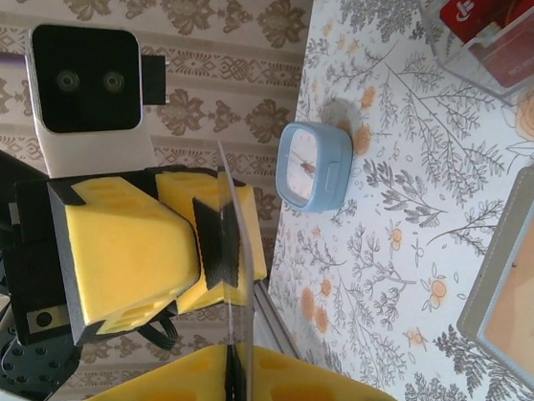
In the camera picture, the vertical way to aim at the red card @ [477, 11] is up.
The lateral correction needed for the red card @ [477, 11] is to the right.
To be level with the red card @ [477, 11], the gripper must still advance 14.2 cm.
